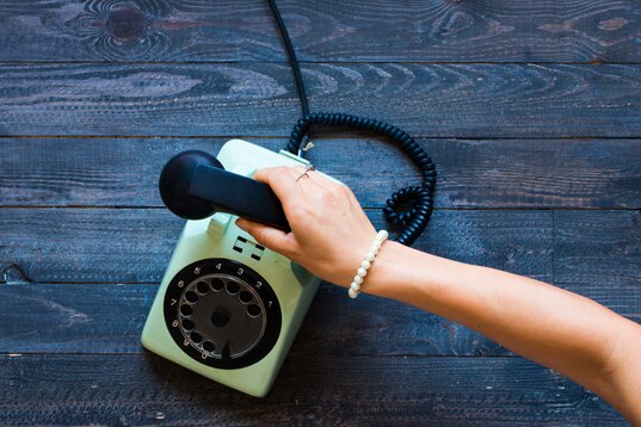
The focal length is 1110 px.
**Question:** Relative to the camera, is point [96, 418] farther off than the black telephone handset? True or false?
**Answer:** True

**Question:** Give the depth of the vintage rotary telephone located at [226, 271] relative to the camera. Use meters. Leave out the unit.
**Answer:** 0.982

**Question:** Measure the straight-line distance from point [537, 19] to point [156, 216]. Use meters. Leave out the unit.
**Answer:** 0.424

